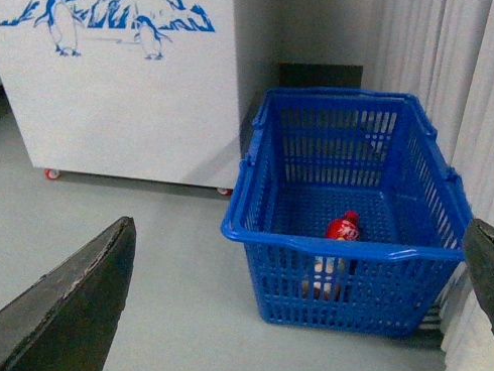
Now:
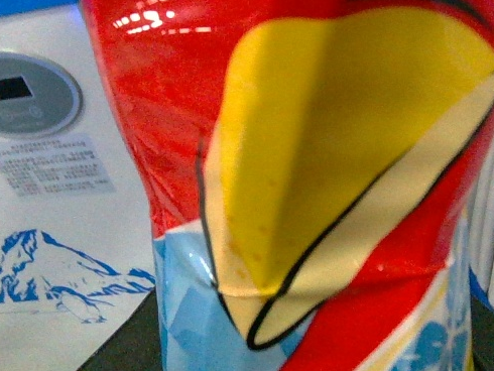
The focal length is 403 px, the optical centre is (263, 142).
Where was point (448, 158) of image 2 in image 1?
out of view
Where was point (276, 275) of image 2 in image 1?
out of view
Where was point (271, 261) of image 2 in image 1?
out of view
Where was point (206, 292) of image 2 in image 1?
moved
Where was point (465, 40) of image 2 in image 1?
out of view
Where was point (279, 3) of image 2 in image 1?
out of view
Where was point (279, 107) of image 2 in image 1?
out of view
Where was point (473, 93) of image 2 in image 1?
out of view
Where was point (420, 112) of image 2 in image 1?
out of view
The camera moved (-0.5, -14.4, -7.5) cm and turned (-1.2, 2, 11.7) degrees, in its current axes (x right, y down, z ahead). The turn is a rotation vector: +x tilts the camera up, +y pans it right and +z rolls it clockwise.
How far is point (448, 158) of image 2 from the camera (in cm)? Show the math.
Match in image 1: out of view, so can't triangulate
Estimated depth ≈ 6.4 cm
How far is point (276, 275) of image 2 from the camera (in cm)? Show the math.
Match in image 1: out of view, so can't triangulate
Estimated depth ≈ 6.1 cm
